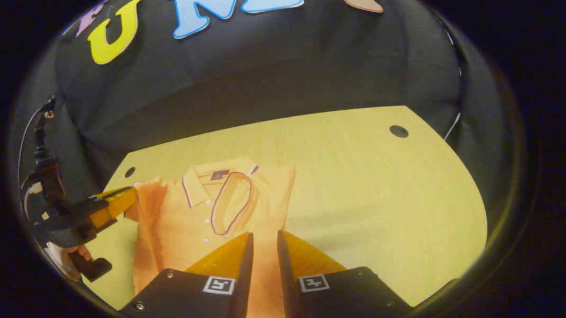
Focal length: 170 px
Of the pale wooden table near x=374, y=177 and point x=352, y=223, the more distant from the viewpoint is the pale wooden table near x=374, y=177.
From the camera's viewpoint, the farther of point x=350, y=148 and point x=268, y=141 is point x=268, y=141.
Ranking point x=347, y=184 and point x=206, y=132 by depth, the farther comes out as point x=206, y=132.
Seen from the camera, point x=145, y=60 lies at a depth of 310mm.
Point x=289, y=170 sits 327mm from the camera.
